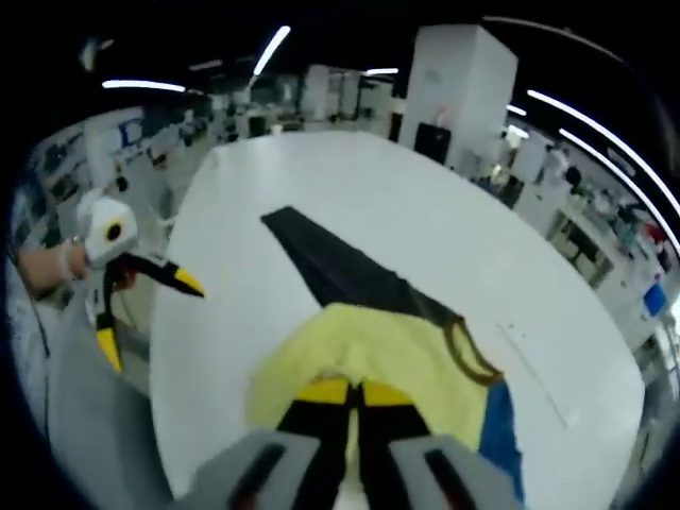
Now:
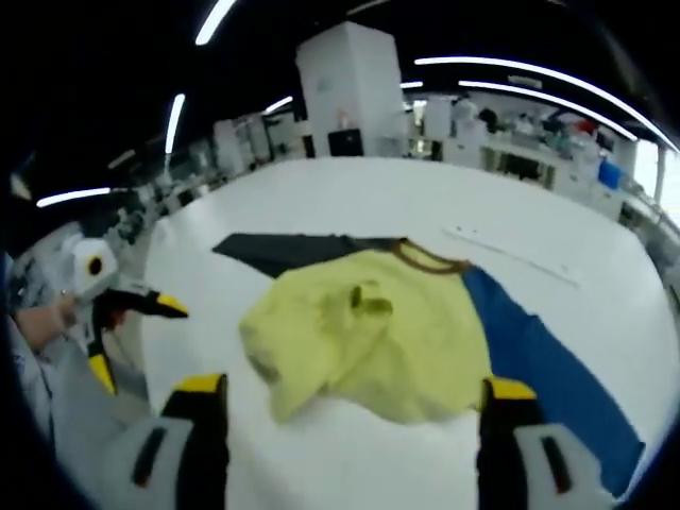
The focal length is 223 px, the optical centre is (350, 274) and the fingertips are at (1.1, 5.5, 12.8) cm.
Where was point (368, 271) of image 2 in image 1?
[410, 345]
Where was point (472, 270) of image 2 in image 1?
[500, 385]
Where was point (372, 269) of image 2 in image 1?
[415, 344]
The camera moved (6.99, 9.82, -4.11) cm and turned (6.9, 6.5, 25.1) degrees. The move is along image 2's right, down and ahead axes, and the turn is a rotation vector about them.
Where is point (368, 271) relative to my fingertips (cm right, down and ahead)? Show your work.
In image 1: (410, 345)
Lens distortion: small
With the camera's turn undone = (410, 345) rotated by (-6.9, -6.5, -25.1) degrees = (416, 345)
Shift in y = 345 - 271 = 74 px
Pixels from centre = 345 - 274 = 71 px
Depth = (focal length * move down - pixels from centre * move ahead) / shift = (223 * 9.82 - 71 * (-4.11)) / 74 = (2189.86 - (-291.81)) / 74 = 2481.67 / 74 = 33.5 cm
Right of the camera = (x - centre x) * depth / focal length = (368 - 350) * 33.5 / 223 = 2.7 cm
Down from the camera = (y - centre y) * depth / focal length = (271 - 274) * 33.5 / 223 = -0.5 cm
From the fingertips = (right, down, depth) - fingertips = (2.7, -0.5, 33.5) - (1.1, 5.5, 12.8) = (1.6, -6.0, 20.7) cm
Is that point where the fingertips would close? no
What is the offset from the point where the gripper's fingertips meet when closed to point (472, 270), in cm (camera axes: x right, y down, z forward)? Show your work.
In image 1: (500, 385)
Lens distortion: too large to triangulate
Estimated depth ~ 29.6 cm
Right of the camera ~ 18.2 cm
Down from the camera ~ -0.7 cm
From the fingertips = (right, down, depth) - fingertips = (18.2, -0.7, 29.6) - (1.1, 5.5, 12.8) = (17.1, -6.2, 16.8) cm
Is that point where the fingertips would close? no
